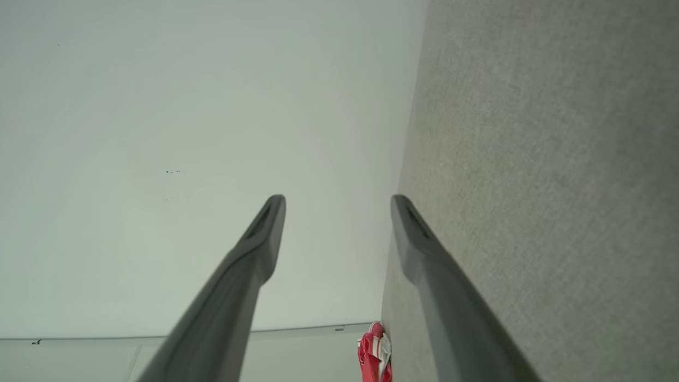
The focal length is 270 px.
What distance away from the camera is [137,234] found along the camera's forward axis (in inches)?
27.40

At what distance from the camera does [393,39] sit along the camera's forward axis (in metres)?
0.499

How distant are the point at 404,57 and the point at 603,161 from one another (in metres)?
0.483

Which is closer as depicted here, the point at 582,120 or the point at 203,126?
the point at 582,120

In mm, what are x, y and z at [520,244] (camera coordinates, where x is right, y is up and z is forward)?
(101, -30, 149)

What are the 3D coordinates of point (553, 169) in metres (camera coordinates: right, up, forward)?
(0.103, 0.010, 0.127)

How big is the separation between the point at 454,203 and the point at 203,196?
0.615 meters

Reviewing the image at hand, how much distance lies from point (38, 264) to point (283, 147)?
82.0cm

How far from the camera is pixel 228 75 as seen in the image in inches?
20.12

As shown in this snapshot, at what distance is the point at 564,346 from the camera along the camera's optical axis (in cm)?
12.6

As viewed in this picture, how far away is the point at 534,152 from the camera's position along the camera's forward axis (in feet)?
0.449

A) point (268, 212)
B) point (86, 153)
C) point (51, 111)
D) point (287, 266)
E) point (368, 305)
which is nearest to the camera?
point (268, 212)

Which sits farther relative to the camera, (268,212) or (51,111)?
(51,111)

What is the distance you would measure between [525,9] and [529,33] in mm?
15

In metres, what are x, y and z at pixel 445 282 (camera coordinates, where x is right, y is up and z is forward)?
(0.028, -0.024, 0.070)

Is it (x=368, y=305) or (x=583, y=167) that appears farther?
(x=368, y=305)

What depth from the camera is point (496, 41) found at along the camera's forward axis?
15.8 cm

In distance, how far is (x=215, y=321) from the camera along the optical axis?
6.2 cm

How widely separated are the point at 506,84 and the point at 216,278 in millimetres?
175

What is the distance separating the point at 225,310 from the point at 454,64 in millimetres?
222

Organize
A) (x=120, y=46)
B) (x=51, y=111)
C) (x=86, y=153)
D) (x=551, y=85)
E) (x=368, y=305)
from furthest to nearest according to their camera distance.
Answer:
(x=368, y=305), (x=86, y=153), (x=51, y=111), (x=120, y=46), (x=551, y=85)

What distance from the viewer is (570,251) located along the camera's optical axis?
0.120 m

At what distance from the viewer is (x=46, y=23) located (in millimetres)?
437
